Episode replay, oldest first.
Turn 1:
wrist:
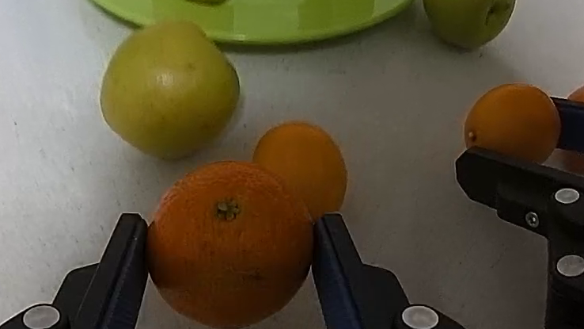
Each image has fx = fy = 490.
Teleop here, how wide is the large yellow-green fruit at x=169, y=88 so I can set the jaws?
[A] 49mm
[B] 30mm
A

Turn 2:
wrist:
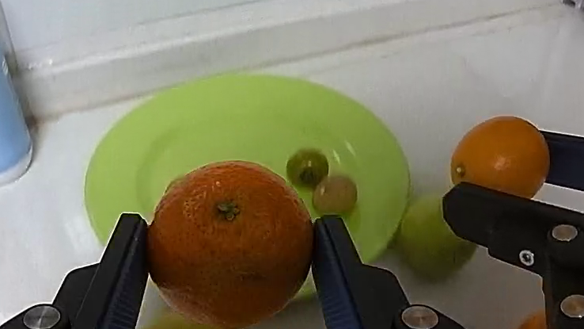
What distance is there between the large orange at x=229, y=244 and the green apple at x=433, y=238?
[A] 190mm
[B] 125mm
A

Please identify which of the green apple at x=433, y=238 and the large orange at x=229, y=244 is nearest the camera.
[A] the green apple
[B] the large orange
B

